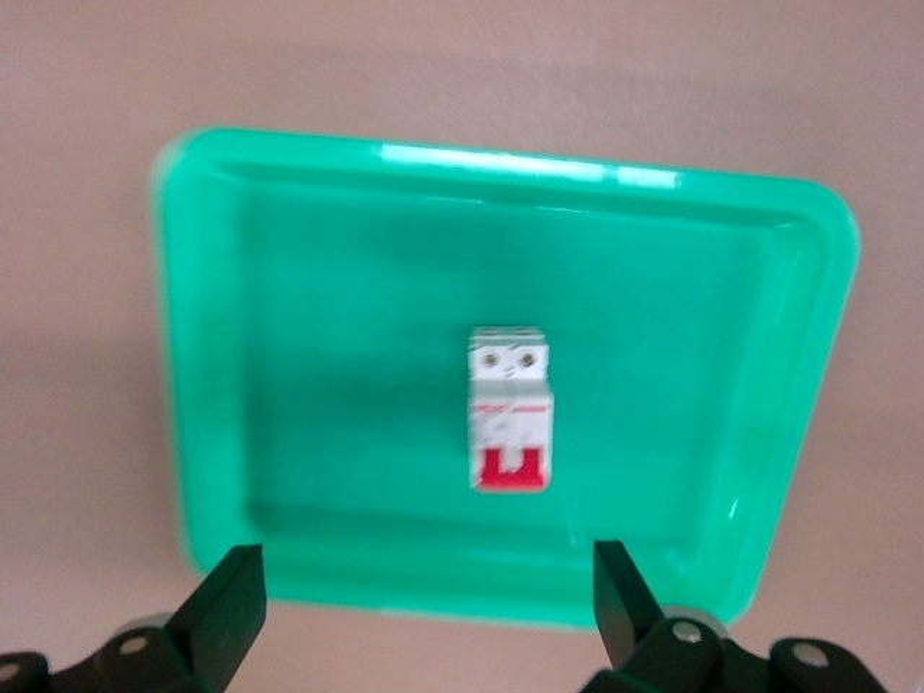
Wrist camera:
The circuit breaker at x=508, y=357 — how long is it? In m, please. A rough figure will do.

about 0.08 m

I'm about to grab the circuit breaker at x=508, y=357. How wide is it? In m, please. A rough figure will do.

about 0.04 m

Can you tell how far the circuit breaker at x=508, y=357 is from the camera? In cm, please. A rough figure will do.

about 27 cm

